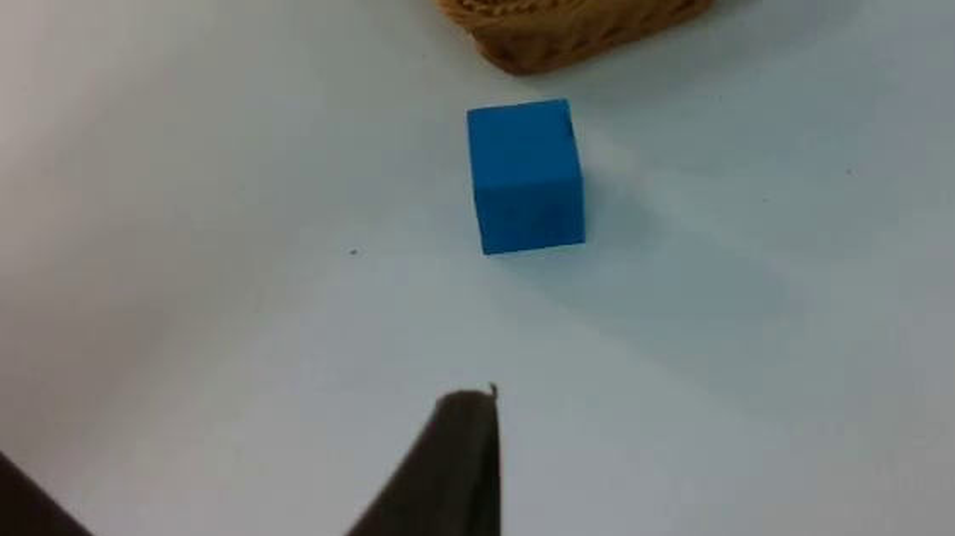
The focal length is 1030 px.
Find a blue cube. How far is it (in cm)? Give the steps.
Location: (523, 157)
Edges: (517, 105), (535, 247)
Span in the image = sqrt((535 - 517)**2 + (247 - 105)**2) = 143 px
Real span ~ 6.6 cm
Distance from the camera = focal length * real span / span in the image = 1030 * 6.6 / 143 = 47.5 cm
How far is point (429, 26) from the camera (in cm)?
59.5
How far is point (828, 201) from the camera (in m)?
0.496
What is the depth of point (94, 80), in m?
0.577
